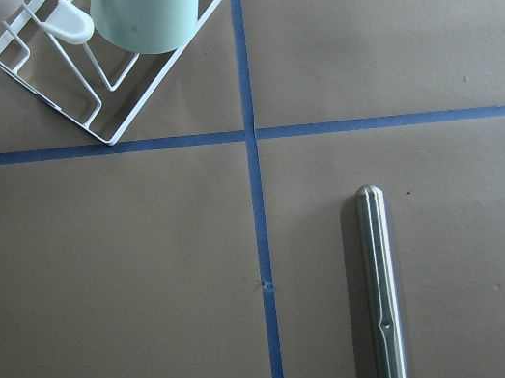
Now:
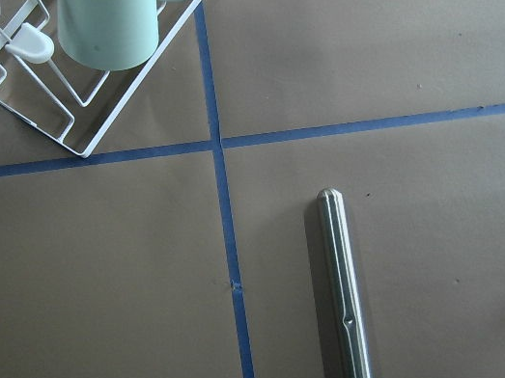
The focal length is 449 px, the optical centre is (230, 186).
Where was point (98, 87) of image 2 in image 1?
[127, 70]
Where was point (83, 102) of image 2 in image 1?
[111, 86]
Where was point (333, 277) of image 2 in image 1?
[370, 279]
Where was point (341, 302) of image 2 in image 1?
[378, 305]
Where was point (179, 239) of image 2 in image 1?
[208, 234]
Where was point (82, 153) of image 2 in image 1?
[109, 141]
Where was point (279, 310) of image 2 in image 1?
[311, 311]
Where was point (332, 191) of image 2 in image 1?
[372, 188]
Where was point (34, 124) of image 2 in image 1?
[58, 108]
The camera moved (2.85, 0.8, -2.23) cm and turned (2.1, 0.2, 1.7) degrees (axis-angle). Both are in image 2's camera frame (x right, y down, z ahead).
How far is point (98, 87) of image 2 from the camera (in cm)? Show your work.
In image 1: (127, 70)
Lens distortion: small
Corrected for the turn = (127, 70) rotated by (-2.1, -0.2, -1.7) degrees = (123, 90)
Shift in x = 123 - 98 = 25 px
Pixels from centre = 123 - 230 = -107 px
Depth = (focal length * move right - pixels from centre * move ahead) / shift = (449 * 2.85 - (-107) * (-2.23)) / 25 = (1279.65 - 238.61) / 25 = 1041.04 / 25 = 41.6 cm
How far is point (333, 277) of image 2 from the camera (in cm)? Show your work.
In image 1: (370, 279)
Lens distortion: small
Corrected for the turn = (370, 279) rotated by (-2.1, -0.2, -1.7) degrees = (372, 292)
Shift in x = 372 - 333 = 39 px
Pixels from centre = 372 - 230 = 142 px
Depth = (focal length * move right - pixels from centre * move ahead) / shift = (449 * 2.85 - 142 * (-2.23)) / 39 = (1279.65 - (-316.66)) / 39 = 1596.31 / 39 = 40.9 cm
